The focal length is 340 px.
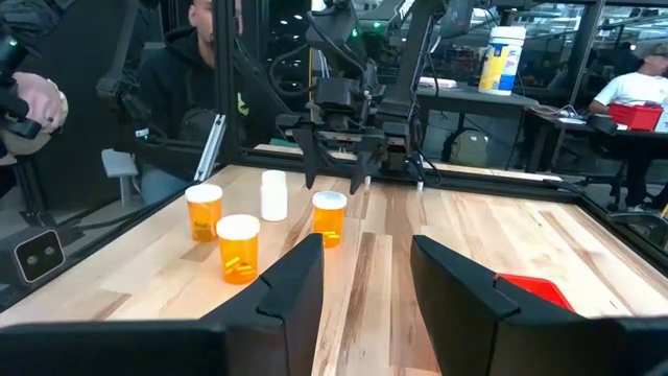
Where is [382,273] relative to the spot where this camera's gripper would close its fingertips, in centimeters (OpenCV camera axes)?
(4.1, 8.3, 30.5)

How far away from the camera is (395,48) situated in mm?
504

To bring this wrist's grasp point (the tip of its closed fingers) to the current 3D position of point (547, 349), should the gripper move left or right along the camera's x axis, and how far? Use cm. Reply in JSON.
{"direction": "right", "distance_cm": 1.8}

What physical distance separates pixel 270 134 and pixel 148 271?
1.504 ft

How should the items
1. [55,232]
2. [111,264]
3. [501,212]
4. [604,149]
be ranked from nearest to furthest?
[55,232]
[111,264]
[501,212]
[604,149]

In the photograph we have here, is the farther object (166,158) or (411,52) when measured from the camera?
(166,158)

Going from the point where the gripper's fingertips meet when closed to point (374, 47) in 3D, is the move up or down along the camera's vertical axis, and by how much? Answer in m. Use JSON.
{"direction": "up", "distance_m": 0.219}

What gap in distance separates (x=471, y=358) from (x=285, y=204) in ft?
1.533

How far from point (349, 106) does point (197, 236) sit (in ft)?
0.859

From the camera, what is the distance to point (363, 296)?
0.372m

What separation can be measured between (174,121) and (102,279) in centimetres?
57.2

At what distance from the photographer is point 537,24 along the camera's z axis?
315.6 centimetres

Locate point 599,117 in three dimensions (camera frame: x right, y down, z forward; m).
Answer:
(1.563, -0.434, 2.022)

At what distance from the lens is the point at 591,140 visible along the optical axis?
223.2 cm

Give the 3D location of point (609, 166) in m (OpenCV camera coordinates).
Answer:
(1.960, -0.168, 2.448)

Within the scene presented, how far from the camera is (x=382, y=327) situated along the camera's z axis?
1.087 feet

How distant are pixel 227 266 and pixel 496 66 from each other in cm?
112.7

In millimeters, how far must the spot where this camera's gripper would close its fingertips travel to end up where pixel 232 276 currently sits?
302

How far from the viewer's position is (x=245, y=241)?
1.167ft

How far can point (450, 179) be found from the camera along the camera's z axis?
0.718m

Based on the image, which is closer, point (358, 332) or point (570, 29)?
point (358, 332)

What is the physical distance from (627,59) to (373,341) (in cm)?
399.6

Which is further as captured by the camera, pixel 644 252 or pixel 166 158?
pixel 166 158

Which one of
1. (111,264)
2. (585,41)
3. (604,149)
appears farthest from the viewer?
(585,41)

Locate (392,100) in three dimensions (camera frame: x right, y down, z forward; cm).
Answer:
(7.8, -13.0, 49.9)

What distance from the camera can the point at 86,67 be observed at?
1.801 m

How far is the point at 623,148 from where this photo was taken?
7.284 ft
